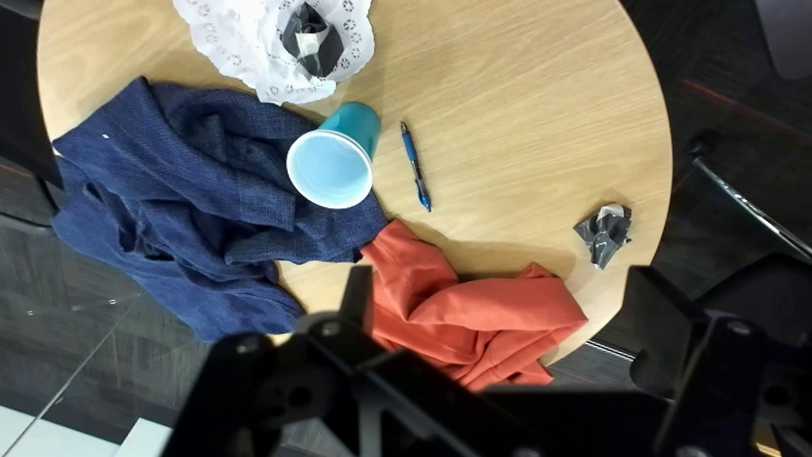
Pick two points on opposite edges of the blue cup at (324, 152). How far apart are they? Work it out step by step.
True size ≈ 8.9 cm
Edge pixels: (290, 147), (372, 159)
Apparent size = √((372 - 290)² + (159 - 147)²) = 83 px
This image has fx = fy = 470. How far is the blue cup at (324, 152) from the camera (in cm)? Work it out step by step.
Depth = focal length × true size / apparent size = 470 × 8.9 / 83 = 50.4 cm
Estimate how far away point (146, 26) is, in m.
0.572
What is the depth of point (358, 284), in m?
0.142
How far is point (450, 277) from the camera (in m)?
0.718
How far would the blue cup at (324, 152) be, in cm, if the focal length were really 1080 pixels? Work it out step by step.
Depth = focal length × true size / apparent size = 1080 × 8.9 / 83 = 115.8 cm
